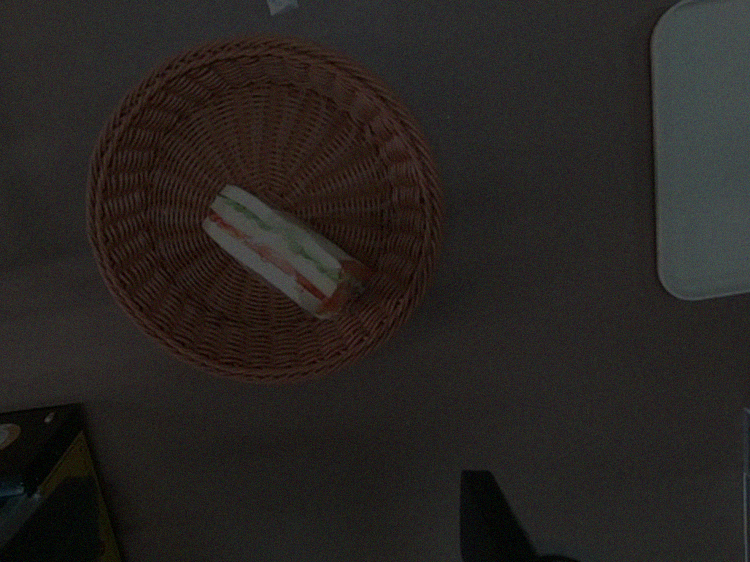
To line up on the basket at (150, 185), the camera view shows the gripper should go up.
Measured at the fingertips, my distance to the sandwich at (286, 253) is 31.5cm.
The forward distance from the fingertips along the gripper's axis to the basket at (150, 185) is 39.8cm.
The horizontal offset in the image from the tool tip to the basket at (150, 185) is 13.7cm to the left.
